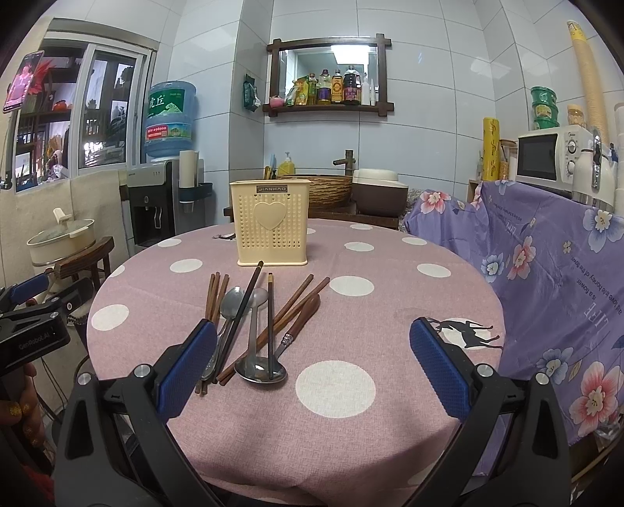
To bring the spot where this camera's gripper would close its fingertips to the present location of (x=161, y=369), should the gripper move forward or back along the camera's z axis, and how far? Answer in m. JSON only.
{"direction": "back", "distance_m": 0.066}

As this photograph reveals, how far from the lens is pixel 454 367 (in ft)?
0.221

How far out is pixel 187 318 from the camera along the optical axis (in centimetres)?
27.2

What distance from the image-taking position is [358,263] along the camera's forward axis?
1.520 ft

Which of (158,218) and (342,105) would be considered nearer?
(158,218)

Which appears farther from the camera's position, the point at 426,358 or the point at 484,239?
the point at 484,239

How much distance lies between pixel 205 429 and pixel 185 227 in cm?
107.4

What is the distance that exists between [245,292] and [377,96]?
4.323 ft

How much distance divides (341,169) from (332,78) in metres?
0.559

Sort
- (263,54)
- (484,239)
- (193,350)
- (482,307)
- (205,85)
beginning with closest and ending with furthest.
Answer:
(193,350), (482,307), (484,239), (205,85), (263,54)

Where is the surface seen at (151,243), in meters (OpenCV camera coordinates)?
(-0.808, -0.043, 1.004)

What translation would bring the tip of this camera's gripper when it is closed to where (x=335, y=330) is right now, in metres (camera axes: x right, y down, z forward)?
(0.025, 0.055, 0.138)

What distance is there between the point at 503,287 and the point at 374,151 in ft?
3.237

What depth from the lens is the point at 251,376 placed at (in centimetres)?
17.9

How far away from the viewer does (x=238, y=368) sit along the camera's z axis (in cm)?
18.9

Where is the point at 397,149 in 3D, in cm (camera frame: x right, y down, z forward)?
(48.4, -58.6, 122.7)

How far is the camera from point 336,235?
0.650 metres

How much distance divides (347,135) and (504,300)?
1156 millimetres

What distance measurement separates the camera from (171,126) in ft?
2.785

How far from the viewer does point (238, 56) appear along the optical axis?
0.887m

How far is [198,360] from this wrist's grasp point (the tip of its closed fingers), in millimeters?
67

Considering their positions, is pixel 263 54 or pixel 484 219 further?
pixel 263 54

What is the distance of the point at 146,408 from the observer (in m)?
0.044

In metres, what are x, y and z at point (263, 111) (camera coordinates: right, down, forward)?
(-0.306, -0.877, 1.298)

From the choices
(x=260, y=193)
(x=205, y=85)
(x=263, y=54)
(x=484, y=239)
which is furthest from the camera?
(x=263, y=54)

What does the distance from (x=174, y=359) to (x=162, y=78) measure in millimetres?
1609

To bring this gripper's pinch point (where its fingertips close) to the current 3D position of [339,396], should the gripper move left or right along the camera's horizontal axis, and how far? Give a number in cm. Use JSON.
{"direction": "right", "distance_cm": 2.1}
